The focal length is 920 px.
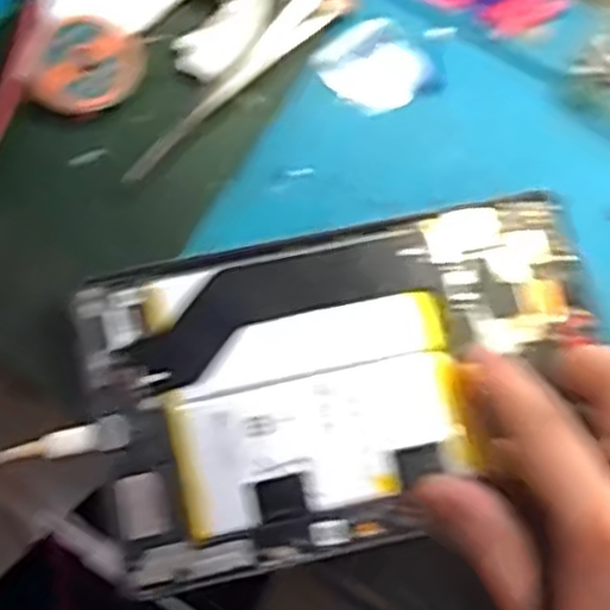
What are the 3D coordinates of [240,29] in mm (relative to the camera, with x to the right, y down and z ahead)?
(-29, -124, 418)

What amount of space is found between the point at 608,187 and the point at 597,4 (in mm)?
93

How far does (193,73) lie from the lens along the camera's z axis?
1.362ft

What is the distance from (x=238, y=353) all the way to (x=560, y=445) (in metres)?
0.13

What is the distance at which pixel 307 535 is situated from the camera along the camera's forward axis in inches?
13.57

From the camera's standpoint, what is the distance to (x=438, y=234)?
0.39 meters

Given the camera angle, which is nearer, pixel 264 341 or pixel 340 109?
pixel 264 341

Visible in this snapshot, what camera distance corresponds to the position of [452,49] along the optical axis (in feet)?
1.39

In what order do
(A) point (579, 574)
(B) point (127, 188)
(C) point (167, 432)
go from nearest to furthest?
(A) point (579, 574)
(C) point (167, 432)
(B) point (127, 188)

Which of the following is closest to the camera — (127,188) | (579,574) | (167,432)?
(579,574)

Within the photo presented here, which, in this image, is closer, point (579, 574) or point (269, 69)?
point (579, 574)

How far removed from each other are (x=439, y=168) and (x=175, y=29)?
0.13 m

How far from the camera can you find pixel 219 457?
1.155 ft

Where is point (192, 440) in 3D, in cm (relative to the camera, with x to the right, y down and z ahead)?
(-4.3, 5.2, 35.4)

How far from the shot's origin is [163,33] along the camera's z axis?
1.358ft

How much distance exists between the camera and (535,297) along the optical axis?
382 mm

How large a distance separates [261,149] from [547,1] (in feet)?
0.49

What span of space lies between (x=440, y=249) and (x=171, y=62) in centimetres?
14.7

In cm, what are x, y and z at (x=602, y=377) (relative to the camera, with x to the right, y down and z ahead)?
(10.4, 2.5, 32.3)

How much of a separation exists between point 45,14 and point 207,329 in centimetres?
16.3

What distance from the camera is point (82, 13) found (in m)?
0.42

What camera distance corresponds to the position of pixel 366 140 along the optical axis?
0.41 meters

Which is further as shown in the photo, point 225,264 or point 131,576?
point 225,264
